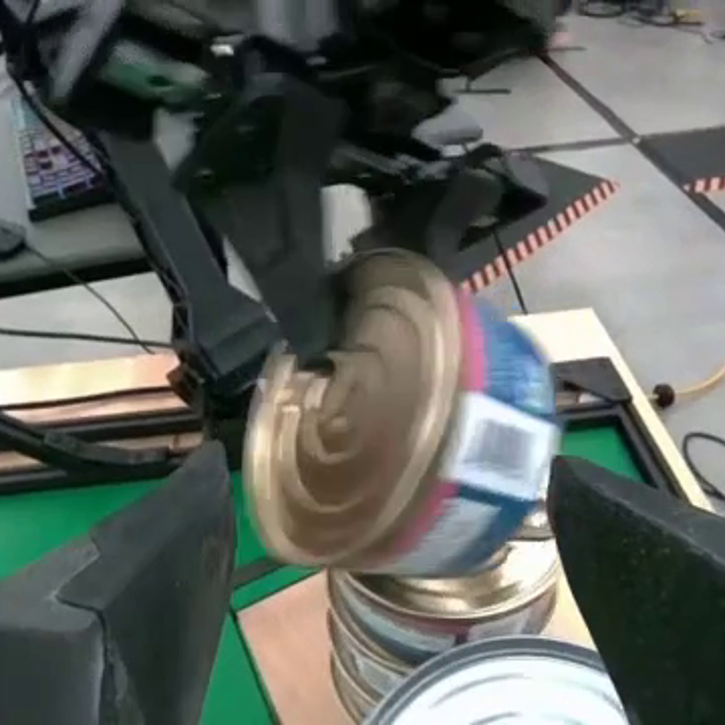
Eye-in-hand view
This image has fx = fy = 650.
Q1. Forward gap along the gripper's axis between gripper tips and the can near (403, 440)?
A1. 4.5 cm

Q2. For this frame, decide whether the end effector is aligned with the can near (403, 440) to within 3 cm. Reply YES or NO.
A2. YES

